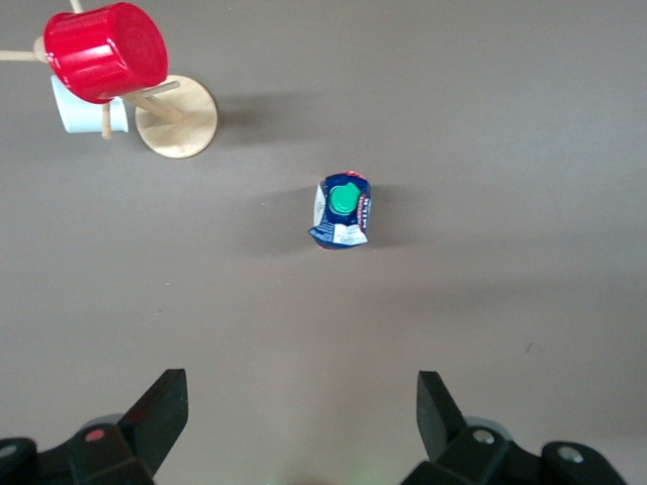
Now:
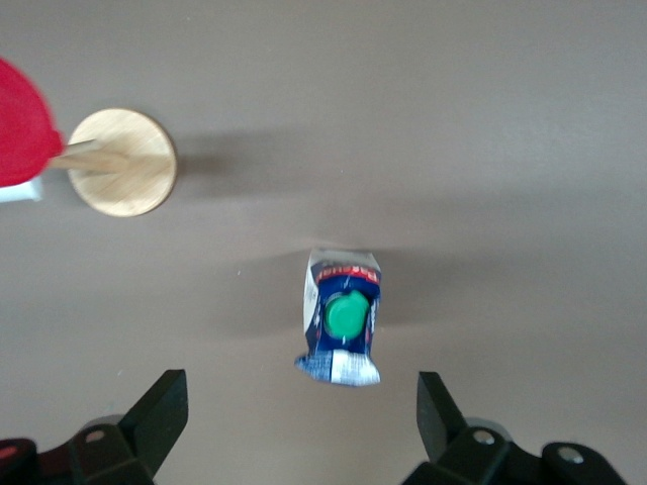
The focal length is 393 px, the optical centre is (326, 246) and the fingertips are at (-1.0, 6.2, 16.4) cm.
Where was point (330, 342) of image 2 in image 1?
[332, 217]
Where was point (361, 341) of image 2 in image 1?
[354, 215]
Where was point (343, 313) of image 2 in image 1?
[342, 194]
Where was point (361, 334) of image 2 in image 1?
[354, 211]
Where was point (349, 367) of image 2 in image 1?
[346, 233]
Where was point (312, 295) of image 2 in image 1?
[320, 206]
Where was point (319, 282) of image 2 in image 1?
[326, 180]
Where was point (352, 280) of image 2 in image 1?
[348, 178]
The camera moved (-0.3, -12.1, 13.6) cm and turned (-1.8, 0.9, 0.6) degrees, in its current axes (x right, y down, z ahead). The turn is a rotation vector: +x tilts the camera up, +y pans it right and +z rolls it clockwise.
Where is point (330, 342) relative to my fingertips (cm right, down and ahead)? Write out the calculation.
Same point in image 1: (332, 217)
Lens distortion: small
Corrected for the turn = (332, 217) rotated by (1.8, -0.9, -0.6) degrees = (325, 205)
Shift in y = 205 - 342 = -137 px
Pixels from centre = 205 - 246 = -41 px
Depth = (focal length · move down - pixels from centre · move ahead) / shift = (393 · (-12.1) - (-41) · 13.6) / (-137) = (-4755.3 - (-557.6)) / (-137) = -4197.7 / (-137) = 30.6 cm
Right of the camera = (x - centre x) · depth / focal length = (330 - 326) · 30.6 / 393 = 0.3 cm
Down from the camera = (y - centre y) · depth / focal length = (342 - 246) · 30.6 / 393 = 7.5 cm
Offset = (right, down, depth) - fingertips = (0.3, 7.5, 30.6) - (-1.0, 6.2, 16.4) = (1.3, 1.3, 14.2) cm
Is that point where the fingertips would close? no
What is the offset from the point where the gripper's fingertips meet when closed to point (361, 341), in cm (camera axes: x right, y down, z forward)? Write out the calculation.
Same point in image 1: (354, 215)
Lens distortion: small
Corrected for the turn = (354, 215) rotated by (1.8, -0.9, -0.6) degrees = (347, 202)
Shift in y = 202 - 341 = -139 px
Pixels from centre = 202 - 246 = -44 px
Depth = (focal length · move down - pixels from centre · move ahead) / shift = (393 · (-12.1) - (-44) · 13.6) / (-139) = (-4755.3 - (-598.4)) / (-139) = -4156.9 / (-139) = 29.9 cm
Right of the camera = (x - centre x) · depth / focal length = (361 - 326) · 29.9 / 393 = 2.7 cm
Down from the camera = (y - centre y) · depth / focal length = (341 - 246) · 29.9 / 393 = 7.2 cm
Offset = (right, down, depth) - fingertips = (2.7, 7.2, 29.9) - (-1.0, 6.2, 16.4) = (3.7, 1.0, 13.5) cm
Is that point where the fingertips would close? no
